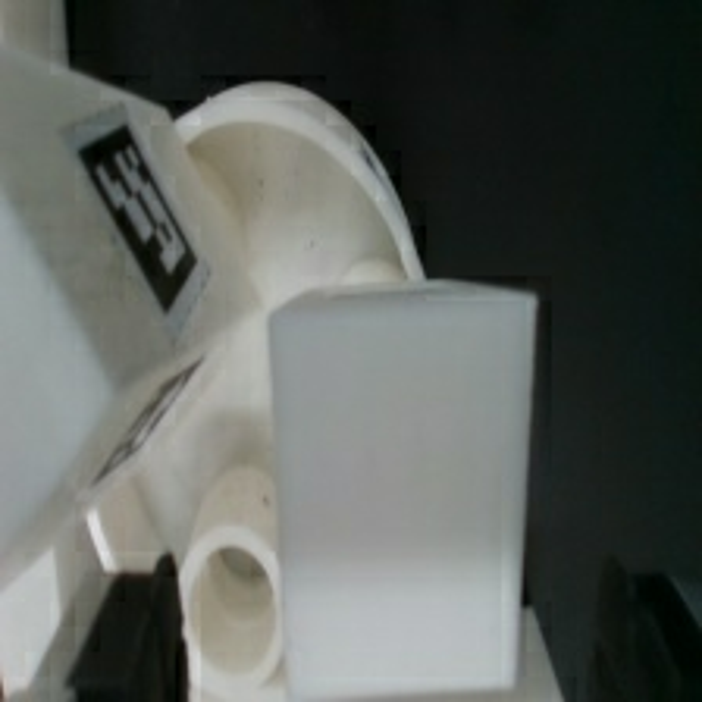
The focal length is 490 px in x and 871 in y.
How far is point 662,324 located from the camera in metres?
0.164

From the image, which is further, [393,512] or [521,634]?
[521,634]

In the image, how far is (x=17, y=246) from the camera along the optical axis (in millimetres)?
64

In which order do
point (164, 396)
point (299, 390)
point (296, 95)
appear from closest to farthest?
point (299, 390)
point (164, 396)
point (296, 95)

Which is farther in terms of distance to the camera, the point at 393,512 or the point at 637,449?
the point at 637,449

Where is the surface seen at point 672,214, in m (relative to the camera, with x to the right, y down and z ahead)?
(0.100, -0.023, 0.158)

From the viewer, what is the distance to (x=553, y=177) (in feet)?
0.508

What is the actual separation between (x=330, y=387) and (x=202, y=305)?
0.143 ft

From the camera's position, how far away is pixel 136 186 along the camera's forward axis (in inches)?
3.71

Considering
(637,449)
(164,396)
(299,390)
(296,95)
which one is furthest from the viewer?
(637,449)

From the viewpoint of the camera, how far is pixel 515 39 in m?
0.147

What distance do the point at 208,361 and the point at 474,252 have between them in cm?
8.6

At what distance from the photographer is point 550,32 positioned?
0.147m

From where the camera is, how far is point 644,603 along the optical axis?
2.91 inches

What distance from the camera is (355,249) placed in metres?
0.148

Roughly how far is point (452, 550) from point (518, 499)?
0.010 m

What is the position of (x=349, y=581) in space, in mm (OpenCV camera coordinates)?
(-1, 19, 72)

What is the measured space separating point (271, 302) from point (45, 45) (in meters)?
0.071

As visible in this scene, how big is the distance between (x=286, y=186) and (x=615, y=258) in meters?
0.105

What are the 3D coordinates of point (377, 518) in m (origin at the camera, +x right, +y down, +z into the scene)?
(0.003, 0.014, 0.071)

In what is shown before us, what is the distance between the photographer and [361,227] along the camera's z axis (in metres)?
0.146

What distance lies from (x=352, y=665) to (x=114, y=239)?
0.178 feet

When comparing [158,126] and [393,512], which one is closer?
[393,512]
